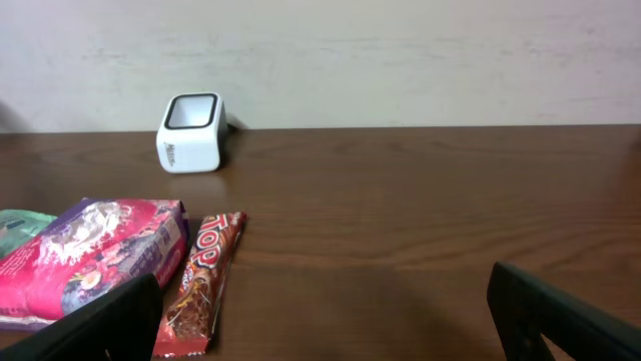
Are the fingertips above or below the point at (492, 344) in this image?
above
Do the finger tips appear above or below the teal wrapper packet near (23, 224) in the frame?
below
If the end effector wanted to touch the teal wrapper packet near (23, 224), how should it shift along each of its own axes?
left by 30.7 centimeters, then down by 11.0 centimeters, then forward by 21.1 centimeters
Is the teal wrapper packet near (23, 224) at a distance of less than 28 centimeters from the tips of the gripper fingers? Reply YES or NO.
NO
